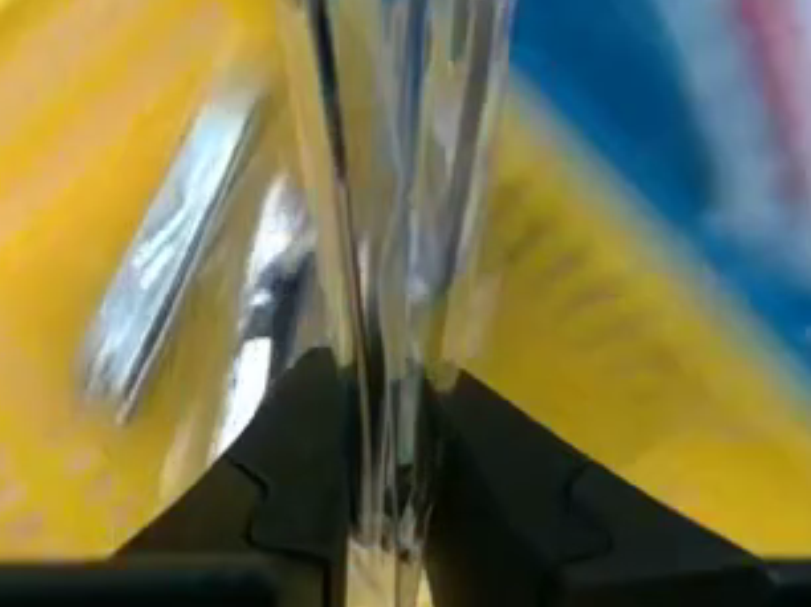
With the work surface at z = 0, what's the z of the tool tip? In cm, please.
Around 6.6 cm.
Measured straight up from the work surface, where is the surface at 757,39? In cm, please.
Around 0.0 cm.
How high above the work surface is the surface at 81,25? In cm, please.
Around 3.3 cm.
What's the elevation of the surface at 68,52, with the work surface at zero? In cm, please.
Around 3.0 cm.
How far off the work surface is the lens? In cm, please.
Around 17.6 cm.
